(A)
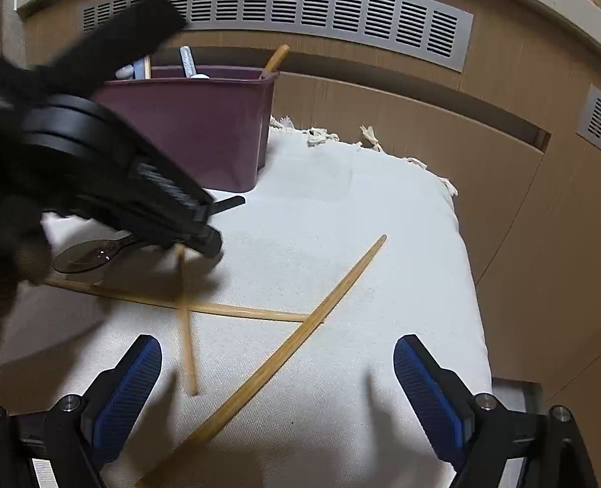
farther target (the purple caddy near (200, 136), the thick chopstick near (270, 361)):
The purple caddy.
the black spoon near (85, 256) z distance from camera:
20cm.
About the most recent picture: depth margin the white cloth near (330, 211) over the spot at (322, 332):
10cm.
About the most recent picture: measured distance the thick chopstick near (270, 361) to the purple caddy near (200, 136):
20cm.
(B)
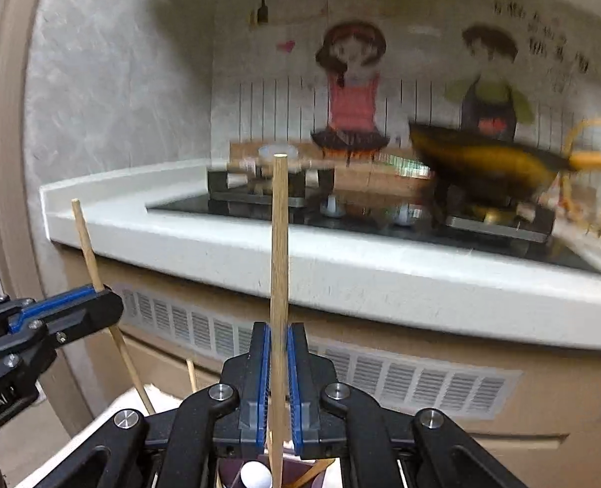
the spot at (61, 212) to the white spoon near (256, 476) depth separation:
18cm.
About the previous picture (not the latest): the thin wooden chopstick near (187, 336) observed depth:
17cm.
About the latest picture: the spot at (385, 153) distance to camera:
80cm.
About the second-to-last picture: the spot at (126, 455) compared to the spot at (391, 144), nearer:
The spot at (126, 455).
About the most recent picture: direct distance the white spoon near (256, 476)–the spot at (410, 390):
21cm.
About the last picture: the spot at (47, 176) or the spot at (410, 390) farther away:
The spot at (47, 176).
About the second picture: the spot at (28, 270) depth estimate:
42cm.
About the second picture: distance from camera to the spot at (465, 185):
44cm.
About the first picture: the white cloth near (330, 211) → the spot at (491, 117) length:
26cm.
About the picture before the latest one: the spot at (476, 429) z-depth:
6cm.
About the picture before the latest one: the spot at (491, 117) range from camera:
32cm.
